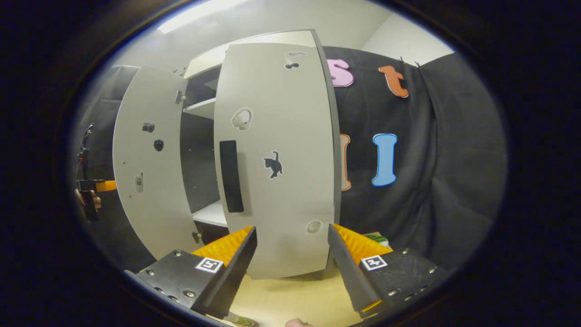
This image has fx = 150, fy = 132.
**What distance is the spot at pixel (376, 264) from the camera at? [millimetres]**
58 millimetres

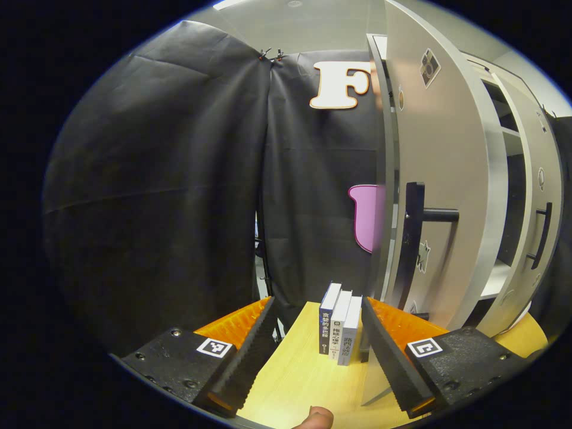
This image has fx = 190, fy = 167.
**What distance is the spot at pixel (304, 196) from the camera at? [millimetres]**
711 millimetres

